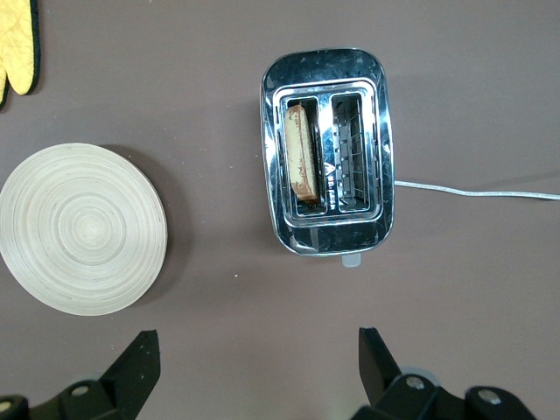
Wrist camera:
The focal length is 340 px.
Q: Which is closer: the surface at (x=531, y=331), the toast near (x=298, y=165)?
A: the toast near (x=298, y=165)
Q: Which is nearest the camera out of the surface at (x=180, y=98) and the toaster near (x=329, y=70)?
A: the toaster near (x=329, y=70)
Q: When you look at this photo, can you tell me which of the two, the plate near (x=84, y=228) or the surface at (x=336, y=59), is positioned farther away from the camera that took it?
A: the plate near (x=84, y=228)
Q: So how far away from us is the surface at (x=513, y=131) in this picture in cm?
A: 56.3 centimetres
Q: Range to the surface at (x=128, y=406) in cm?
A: 12.0 centimetres
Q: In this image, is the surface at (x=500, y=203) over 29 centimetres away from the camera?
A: yes
